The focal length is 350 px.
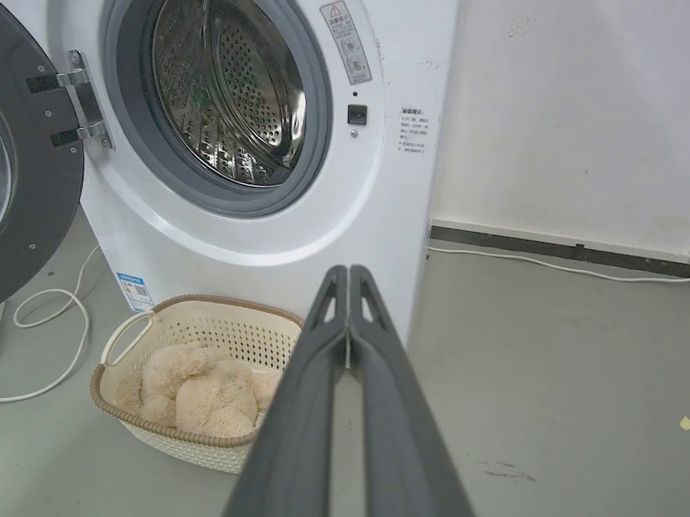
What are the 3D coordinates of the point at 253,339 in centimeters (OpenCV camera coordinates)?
(-16.8, 14.7, 64.3)

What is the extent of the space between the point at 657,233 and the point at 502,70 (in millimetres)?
561

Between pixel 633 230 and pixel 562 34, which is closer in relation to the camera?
pixel 562 34

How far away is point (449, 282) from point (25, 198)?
844mm

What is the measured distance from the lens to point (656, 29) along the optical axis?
2.212 ft

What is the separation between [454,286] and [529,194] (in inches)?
11.75

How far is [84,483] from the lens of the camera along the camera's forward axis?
0.51 m

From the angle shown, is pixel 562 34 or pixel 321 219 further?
pixel 562 34

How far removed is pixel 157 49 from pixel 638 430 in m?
1.01

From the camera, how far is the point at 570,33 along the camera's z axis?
2.363 ft

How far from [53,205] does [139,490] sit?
452 millimetres

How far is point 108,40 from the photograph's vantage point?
1.581 feet

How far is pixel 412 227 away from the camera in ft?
1.51

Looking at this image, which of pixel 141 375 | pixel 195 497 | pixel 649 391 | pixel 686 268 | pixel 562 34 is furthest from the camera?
pixel 686 268

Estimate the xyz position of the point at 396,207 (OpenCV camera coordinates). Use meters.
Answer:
(0.066, -0.066, 0.451)

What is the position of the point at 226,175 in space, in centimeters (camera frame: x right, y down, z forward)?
(-19.9, -14.2, 60.8)

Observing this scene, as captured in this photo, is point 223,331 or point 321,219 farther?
point 223,331

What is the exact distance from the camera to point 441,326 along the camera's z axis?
0.79 metres

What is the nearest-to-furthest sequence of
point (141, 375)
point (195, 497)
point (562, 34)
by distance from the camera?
point (195, 497), point (141, 375), point (562, 34)

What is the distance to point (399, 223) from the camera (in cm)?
46.2

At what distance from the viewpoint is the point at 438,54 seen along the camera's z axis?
0.36 m

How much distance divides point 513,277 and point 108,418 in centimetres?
94.9

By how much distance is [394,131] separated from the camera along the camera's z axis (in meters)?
0.41
